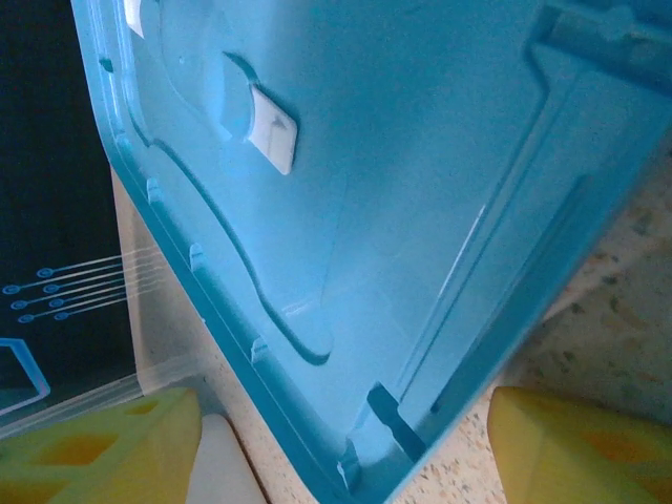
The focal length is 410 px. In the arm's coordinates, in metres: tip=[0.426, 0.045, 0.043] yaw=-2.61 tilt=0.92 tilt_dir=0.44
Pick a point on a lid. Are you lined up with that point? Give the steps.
Lid: at (372, 184)
Going straight down, the gripper lands at: (425, 363)
Gap right in the image ≈ -0.019 m
Gap up in the image ≈ 0.044 m
Image right, in the arm's axes = (cos(yaw), sin(yaw)) = (cos(-2.61), sin(-2.61)) = (-0.862, -0.507)
Image up, in the arm's axes = (-sin(yaw), cos(yaw)) = (0.507, -0.862)
Move = gap right × image right + gap up × image up = -0.019 × (-0.862, -0.507) + 0.044 × (0.507, -0.862) = (0.039, -0.028) m
Target = tip + move = (0.426, 0.045) + (0.039, -0.028) = (0.465, 0.017) m
Length of the move = √(0.039² + (-0.028)²) = 0.048 m
Lined up (within 0.02 m)? 0.048 ≥ 0.02, so no
